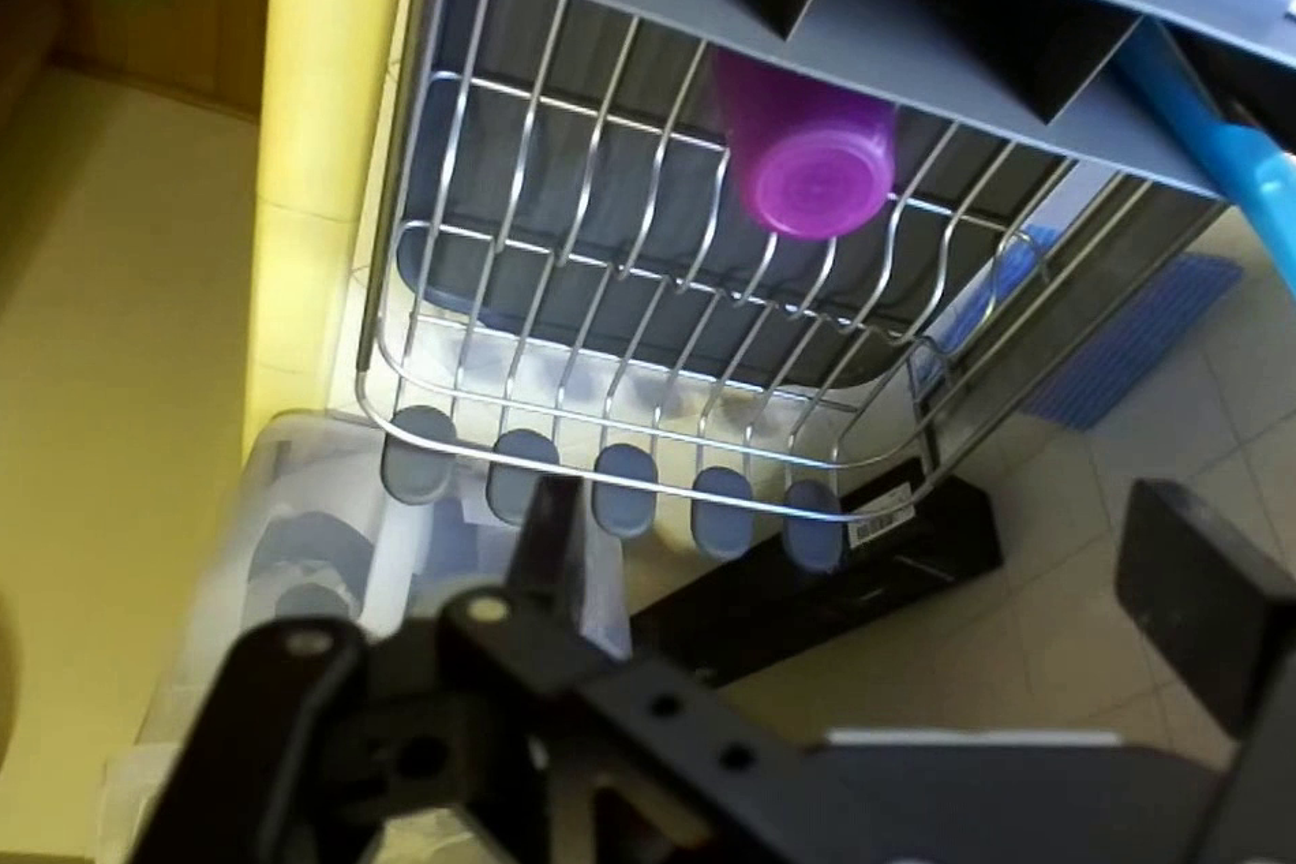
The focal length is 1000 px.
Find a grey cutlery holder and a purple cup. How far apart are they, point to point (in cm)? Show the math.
Grey cutlery holder: pixel (899, 58), depth ≈ 32.3 cm
Purple cup: pixel (819, 167), depth ≈ 35.7 cm
Offset across the image ≈ 3.4 cm
Depth offset = 35.7 − 32.3 = 3.4 cm
Distance = √(offset across the image² + depth offset²) = √(3.4² + 3.4²) = 4.8 cm
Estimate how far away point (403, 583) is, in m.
0.644
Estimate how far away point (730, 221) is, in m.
0.501
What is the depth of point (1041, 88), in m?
0.338
